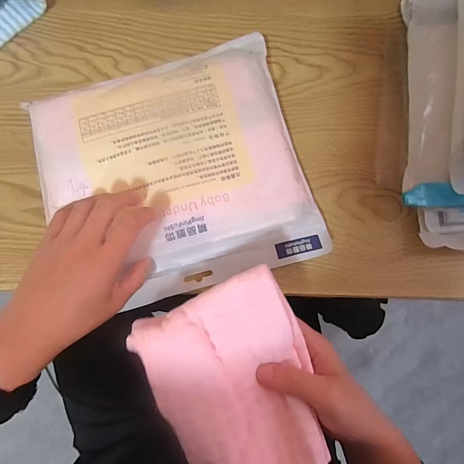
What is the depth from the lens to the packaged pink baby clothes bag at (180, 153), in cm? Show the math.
Edges: (46, 221), (292, 143)
Real span across the view ~ 28.4 cm
Apparent span = sqrt((292 - 46)**2 + (221 - 143)**2) = 258 px
Focal length ~ 320 px
Depth = focal length * real span / apparent span = 320 * 28.4 / 258 = 35.2 cm
